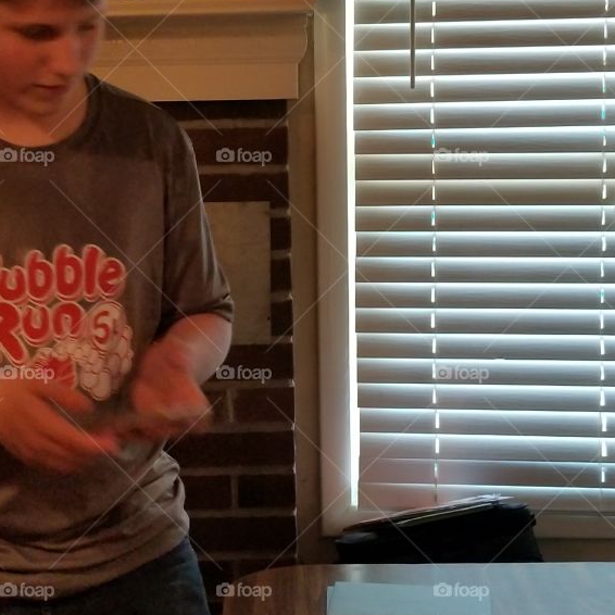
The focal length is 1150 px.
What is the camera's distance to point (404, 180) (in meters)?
2.19

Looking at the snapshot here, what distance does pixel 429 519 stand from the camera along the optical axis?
6.61 feet

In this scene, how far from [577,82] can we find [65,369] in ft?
4.04

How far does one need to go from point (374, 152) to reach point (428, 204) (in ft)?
0.46

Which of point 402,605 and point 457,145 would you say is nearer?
point 402,605

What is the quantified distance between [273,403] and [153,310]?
729mm

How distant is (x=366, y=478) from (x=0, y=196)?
1.15 m

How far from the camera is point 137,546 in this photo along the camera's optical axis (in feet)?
4.39

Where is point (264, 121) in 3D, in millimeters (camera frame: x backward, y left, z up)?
(-2054, 77, 330)

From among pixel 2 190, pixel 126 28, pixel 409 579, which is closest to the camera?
pixel 2 190

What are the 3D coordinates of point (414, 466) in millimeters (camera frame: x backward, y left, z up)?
(-2228, -205, -307)

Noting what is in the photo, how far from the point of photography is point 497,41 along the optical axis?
7.06 feet

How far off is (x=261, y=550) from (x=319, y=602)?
0.65 meters

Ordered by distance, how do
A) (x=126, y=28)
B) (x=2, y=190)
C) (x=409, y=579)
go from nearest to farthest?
(x=2, y=190)
(x=409, y=579)
(x=126, y=28)

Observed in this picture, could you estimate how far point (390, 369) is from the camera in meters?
2.22

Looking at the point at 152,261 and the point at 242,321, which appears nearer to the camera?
the point at 152,261

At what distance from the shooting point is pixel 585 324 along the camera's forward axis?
219 cm

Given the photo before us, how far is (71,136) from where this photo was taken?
1355 millimetres

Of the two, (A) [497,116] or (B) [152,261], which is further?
(A) [497,116]

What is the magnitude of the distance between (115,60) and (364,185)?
0.52 metres

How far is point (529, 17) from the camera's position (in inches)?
84.9

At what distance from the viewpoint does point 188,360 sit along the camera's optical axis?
1.33m

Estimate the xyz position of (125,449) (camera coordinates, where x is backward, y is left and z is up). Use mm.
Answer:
(-1332, 213, -166)
